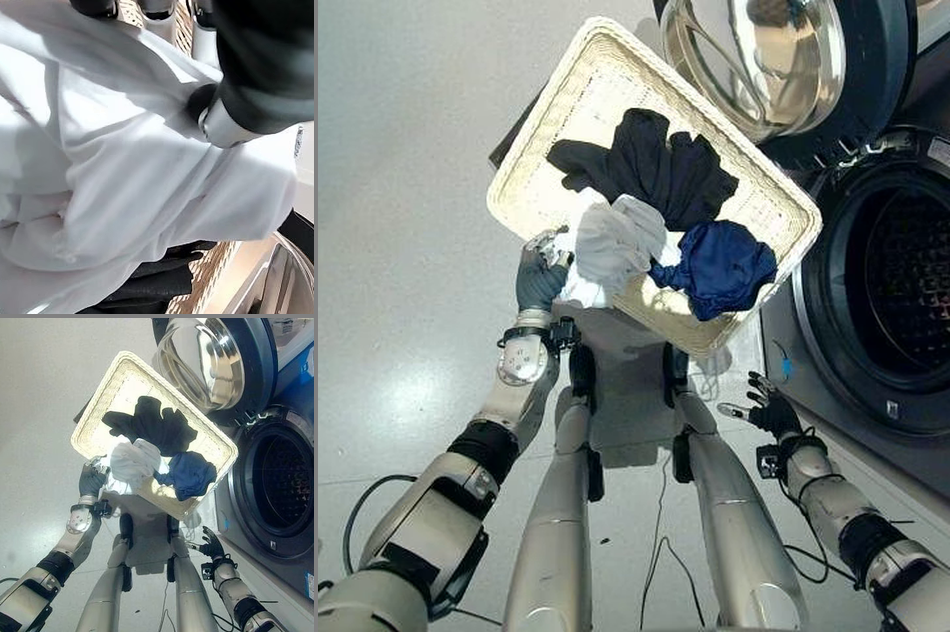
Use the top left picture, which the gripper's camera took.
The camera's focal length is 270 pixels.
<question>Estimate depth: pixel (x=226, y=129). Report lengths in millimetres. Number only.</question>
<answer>98</answer>
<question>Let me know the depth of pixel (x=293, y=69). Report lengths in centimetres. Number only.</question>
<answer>6.0</answer>
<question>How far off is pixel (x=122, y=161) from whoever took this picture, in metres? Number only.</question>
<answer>0.116</answer>
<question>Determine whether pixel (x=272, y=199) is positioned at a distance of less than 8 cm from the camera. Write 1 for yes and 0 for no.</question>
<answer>0</answer>
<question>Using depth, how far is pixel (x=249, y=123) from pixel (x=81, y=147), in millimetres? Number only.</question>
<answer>69</answer>
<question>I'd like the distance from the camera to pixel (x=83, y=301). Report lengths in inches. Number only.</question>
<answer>6.4</answer>
